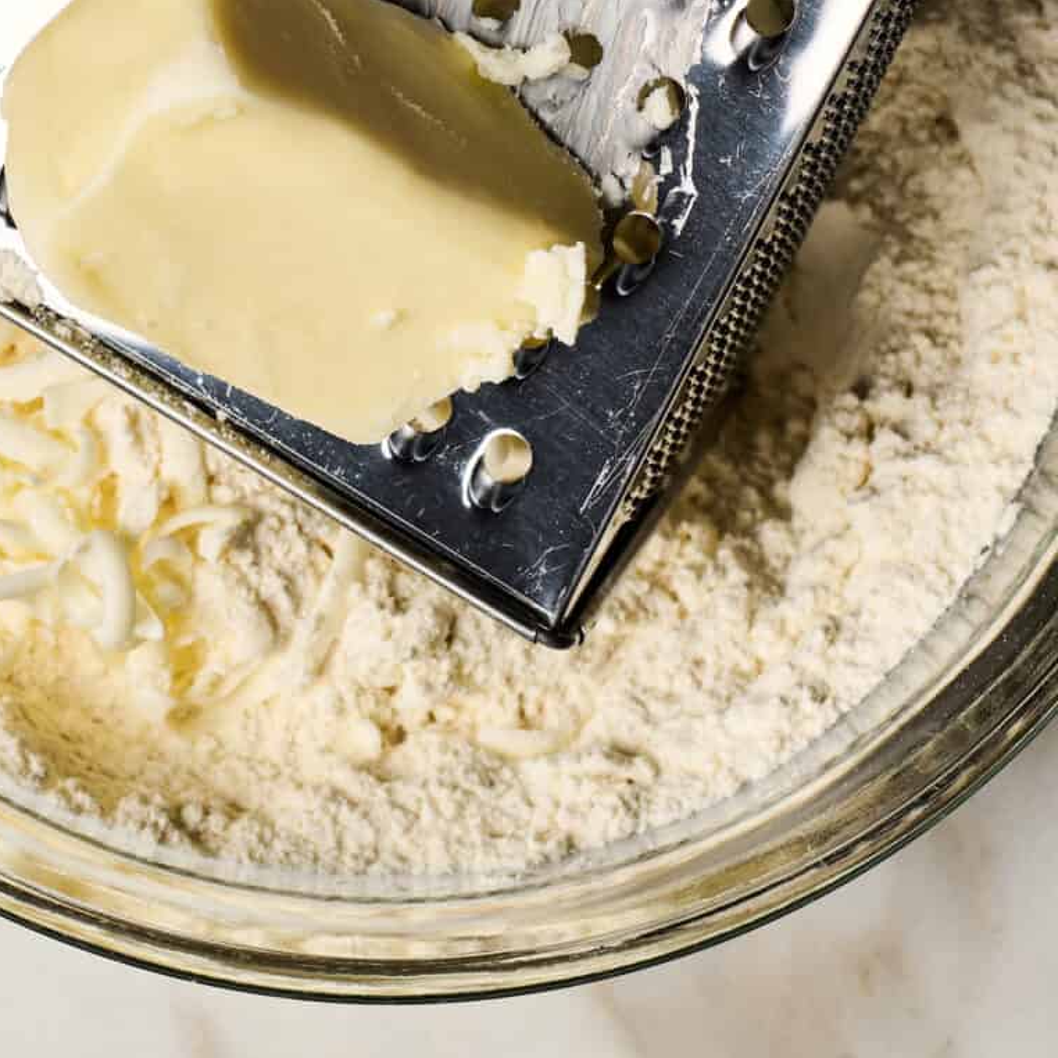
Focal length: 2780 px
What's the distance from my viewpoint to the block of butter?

33.8 centimeters

